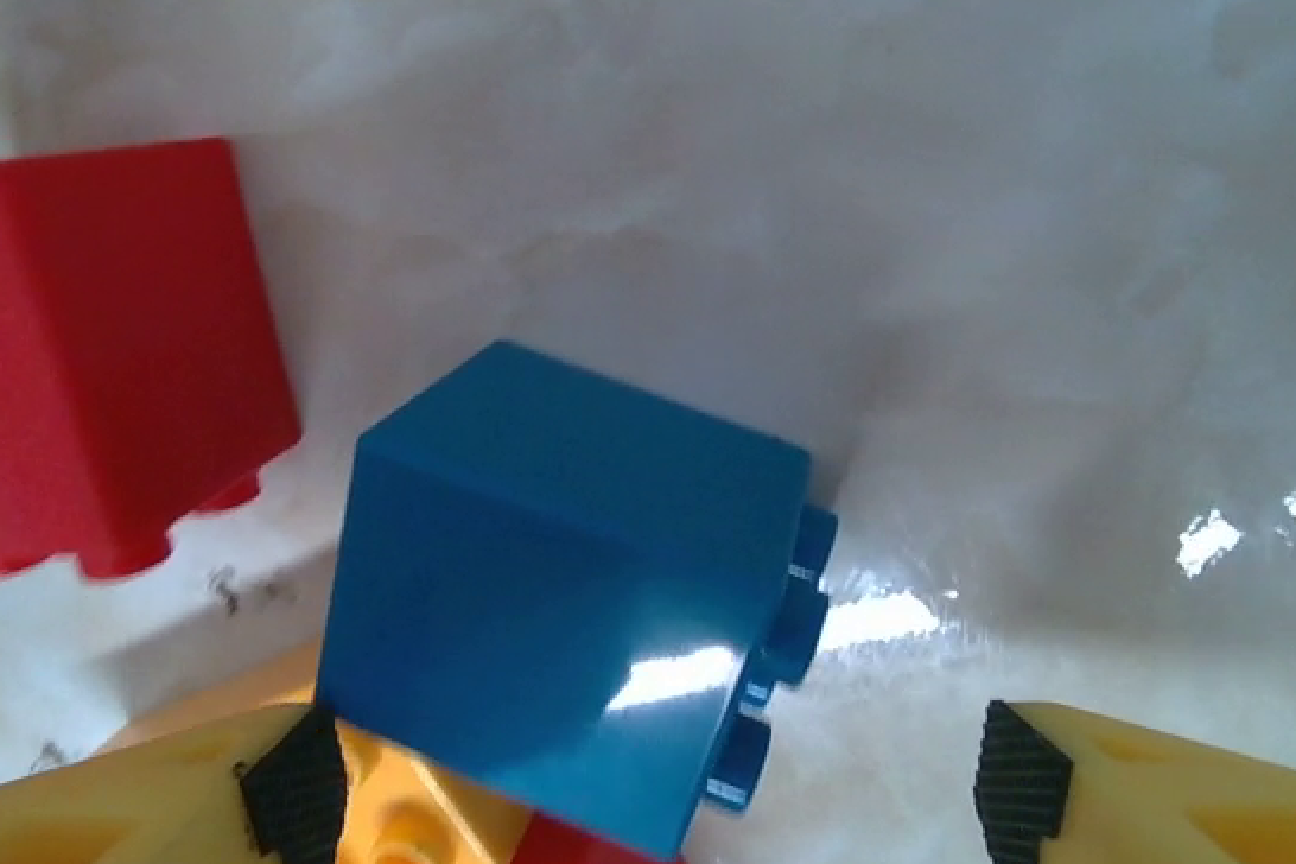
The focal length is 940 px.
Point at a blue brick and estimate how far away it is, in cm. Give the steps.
Position in the image: (563, 575)
Endpoints: (346, 505), (747, 660)
Span in the image = √((747 − 346)² + (660 − 505)²) = 430 px
Real span ≈ 3.8 cm
Distance from the camera = focal length × real span / span in the image = 940 × 3.8 / 430 = 8.3 cm
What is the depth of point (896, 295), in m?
0.10
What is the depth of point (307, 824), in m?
0.09
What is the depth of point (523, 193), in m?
0.10
